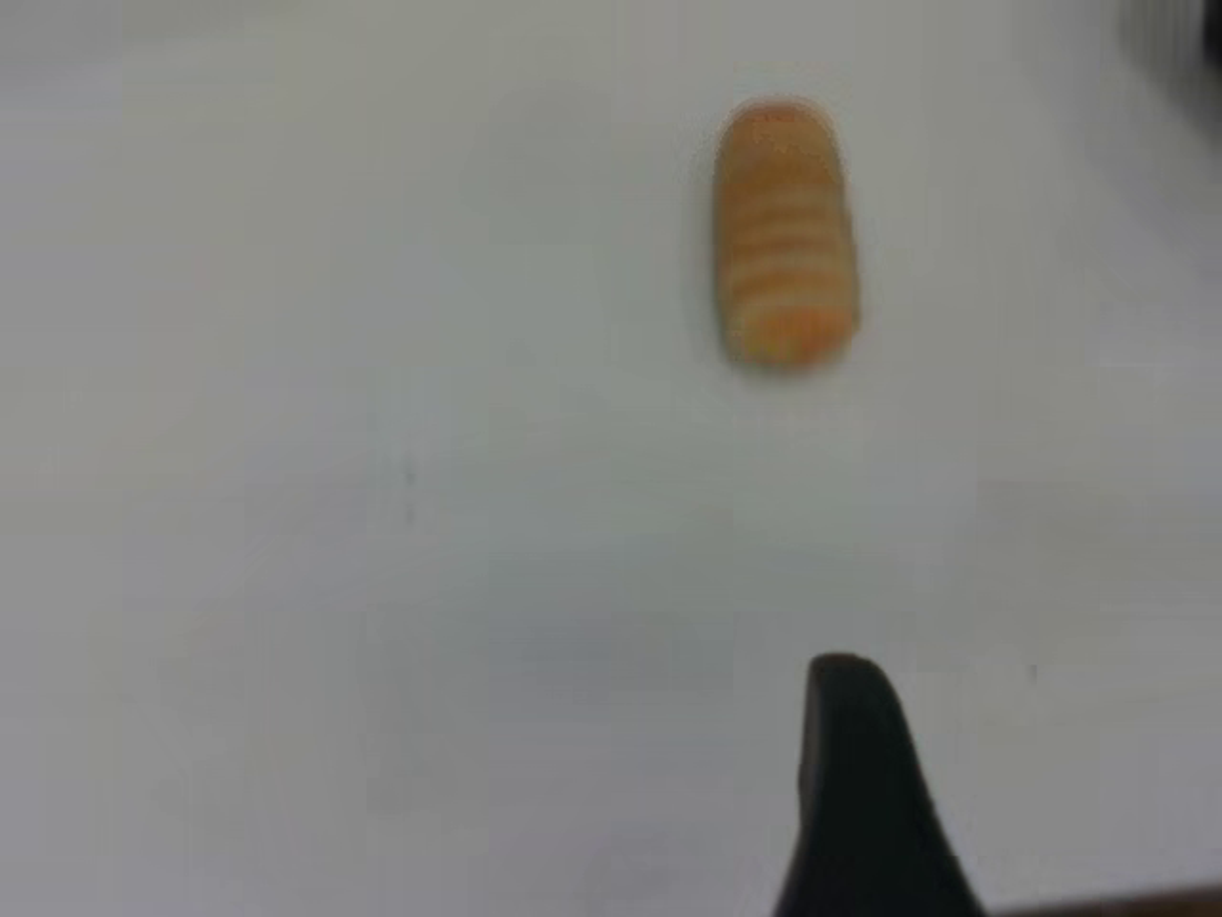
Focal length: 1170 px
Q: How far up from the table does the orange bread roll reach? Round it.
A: 0.04 meters
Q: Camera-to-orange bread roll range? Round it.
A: 0.52 meters
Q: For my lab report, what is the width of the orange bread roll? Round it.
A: 0.06 meters
